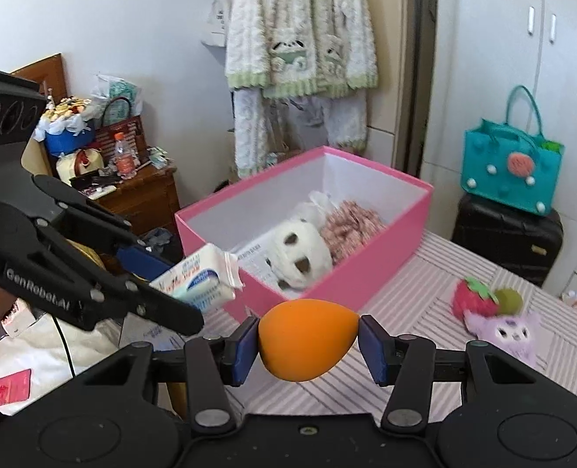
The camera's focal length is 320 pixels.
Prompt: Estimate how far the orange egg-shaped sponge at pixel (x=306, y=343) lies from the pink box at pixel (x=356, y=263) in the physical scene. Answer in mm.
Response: 205 millimetres

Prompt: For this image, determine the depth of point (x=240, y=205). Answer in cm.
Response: 45.3 centimetres

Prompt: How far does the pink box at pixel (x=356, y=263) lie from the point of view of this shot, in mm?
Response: 321 millimetres

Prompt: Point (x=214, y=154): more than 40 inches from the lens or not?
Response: yep

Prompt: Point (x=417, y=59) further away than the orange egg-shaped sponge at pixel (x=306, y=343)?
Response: yep

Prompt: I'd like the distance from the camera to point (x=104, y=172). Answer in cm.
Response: 107.7 centimetres

